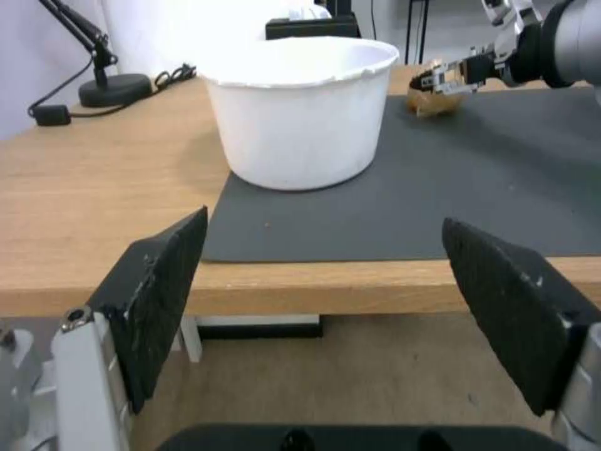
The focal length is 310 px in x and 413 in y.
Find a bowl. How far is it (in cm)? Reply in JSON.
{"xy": [301, 114], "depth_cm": 28.3}
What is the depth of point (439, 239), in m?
0.27
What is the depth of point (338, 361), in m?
1.12
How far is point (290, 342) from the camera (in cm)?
118.6
